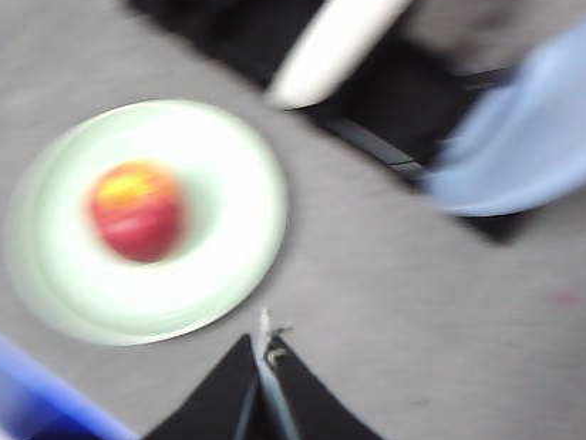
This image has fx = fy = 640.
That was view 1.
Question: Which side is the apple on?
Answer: left

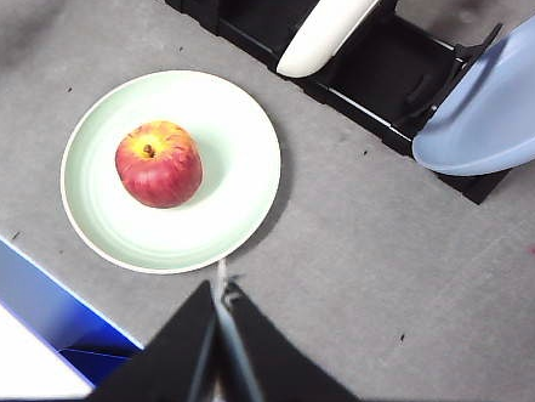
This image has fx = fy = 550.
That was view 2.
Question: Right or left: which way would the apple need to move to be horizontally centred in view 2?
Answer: right

